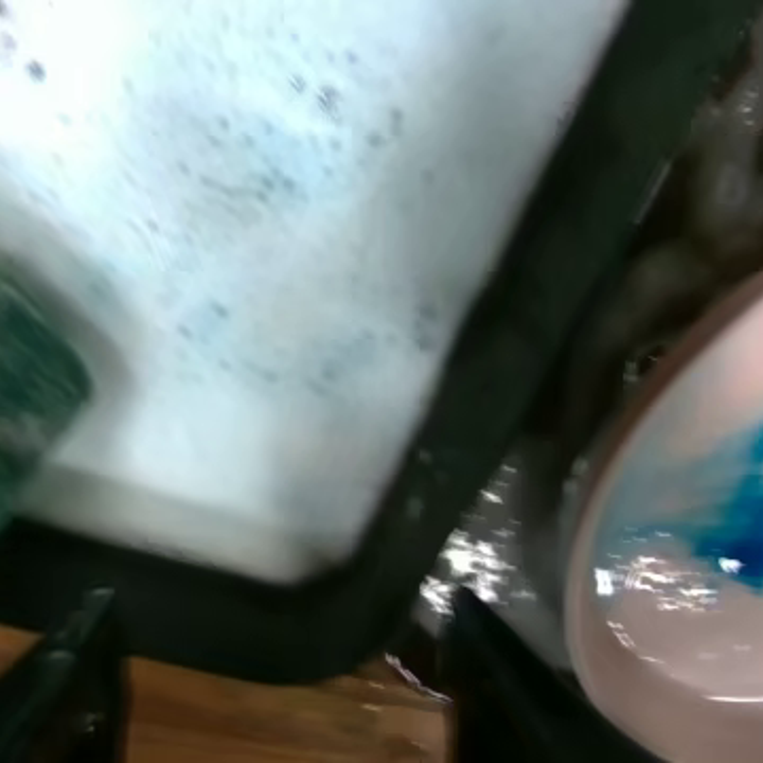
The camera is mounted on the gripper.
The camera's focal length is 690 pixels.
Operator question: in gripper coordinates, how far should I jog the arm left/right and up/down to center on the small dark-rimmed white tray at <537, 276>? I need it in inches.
2.3 inches right and 1.0 inches up.
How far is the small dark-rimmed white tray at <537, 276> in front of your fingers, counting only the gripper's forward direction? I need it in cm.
8.3 centimetres.
